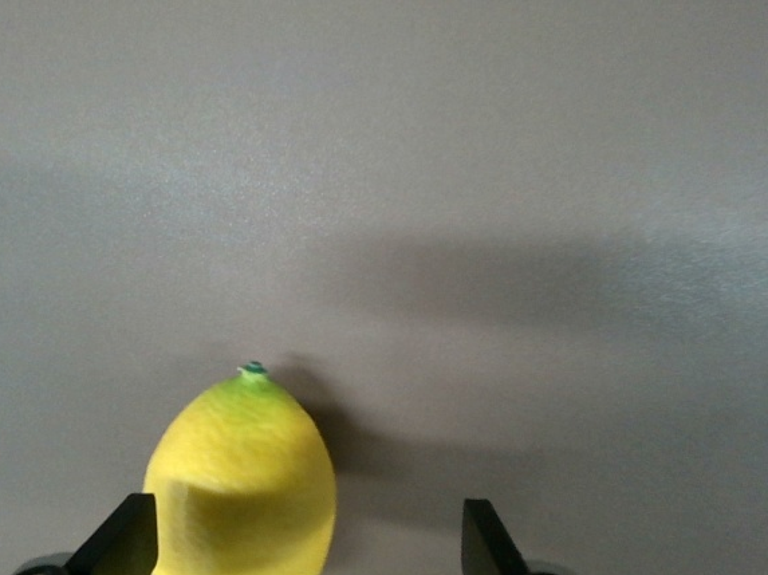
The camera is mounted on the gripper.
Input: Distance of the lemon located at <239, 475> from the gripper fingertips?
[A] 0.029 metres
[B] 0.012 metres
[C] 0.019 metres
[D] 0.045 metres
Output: [A] 0.029 metres
